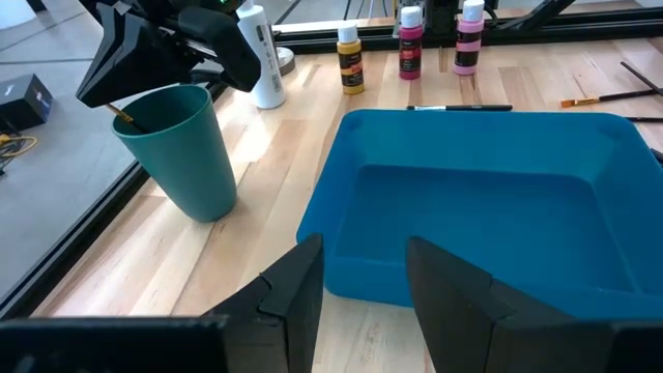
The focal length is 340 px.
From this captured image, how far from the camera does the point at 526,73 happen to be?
1.620ft

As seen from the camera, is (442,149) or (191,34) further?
(442,149)

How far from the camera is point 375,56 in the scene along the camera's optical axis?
1.972 feet

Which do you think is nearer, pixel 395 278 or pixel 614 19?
pixel 395 278

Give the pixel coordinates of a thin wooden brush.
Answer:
[117, 110]

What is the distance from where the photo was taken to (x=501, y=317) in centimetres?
5.8

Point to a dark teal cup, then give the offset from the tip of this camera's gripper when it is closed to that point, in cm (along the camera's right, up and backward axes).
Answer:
[184, 150], offset (-14.1, 5.3, -18.2)

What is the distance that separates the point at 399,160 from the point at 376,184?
40 millimetres

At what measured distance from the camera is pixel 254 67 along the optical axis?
0.262 meters

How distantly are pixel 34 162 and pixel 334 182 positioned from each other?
268.2cm

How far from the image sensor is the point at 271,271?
0.257 feet

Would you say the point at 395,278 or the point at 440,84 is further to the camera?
the point at 440,84

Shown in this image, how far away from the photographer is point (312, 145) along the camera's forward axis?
0.435 meters

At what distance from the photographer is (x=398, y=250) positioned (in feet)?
0.989

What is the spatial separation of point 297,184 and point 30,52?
4915 mm

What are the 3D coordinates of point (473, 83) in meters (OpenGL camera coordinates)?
(0.206, 0.156, -0.493)

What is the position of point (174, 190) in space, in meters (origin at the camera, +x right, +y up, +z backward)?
(-0.154, -0.001, -0.322)

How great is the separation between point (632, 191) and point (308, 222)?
260 millimetres

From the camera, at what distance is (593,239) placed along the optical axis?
282mm
